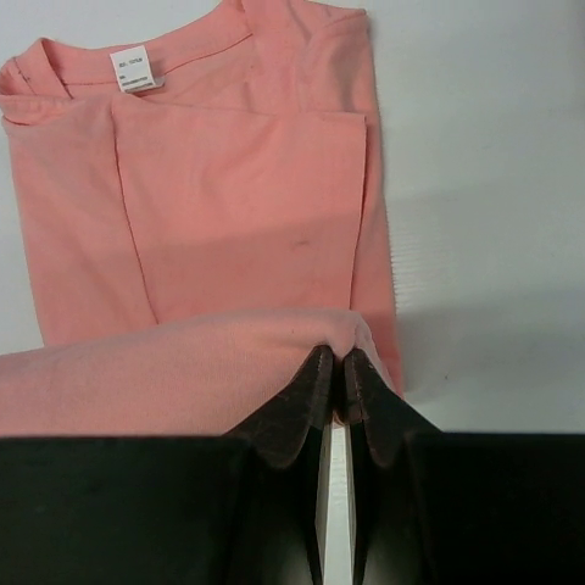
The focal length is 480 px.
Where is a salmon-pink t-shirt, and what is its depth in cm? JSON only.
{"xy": [213, 191], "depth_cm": 31.2}
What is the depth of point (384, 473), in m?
0.057
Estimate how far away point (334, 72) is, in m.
0.293
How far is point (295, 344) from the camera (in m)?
0.150
